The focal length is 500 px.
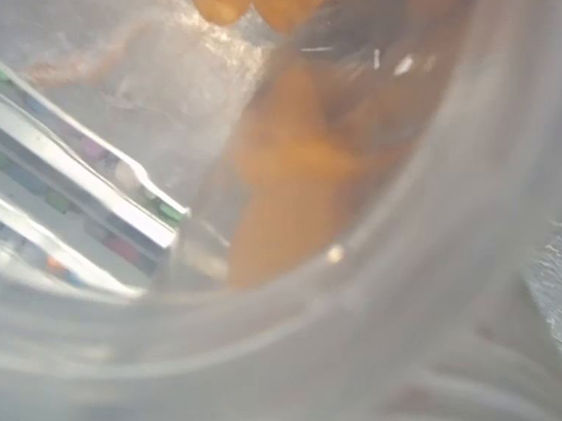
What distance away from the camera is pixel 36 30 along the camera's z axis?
5.97 inches

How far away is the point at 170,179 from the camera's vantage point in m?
0.170

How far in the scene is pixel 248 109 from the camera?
15.2cm

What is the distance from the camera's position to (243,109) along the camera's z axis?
154mm

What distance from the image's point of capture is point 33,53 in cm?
15.6

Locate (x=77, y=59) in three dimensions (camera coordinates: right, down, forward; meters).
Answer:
(-0.060, -0.043, 0.154)

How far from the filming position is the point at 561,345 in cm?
17.9

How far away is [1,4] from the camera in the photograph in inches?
5.88

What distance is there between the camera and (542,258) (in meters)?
0.162

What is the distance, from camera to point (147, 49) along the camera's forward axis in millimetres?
149
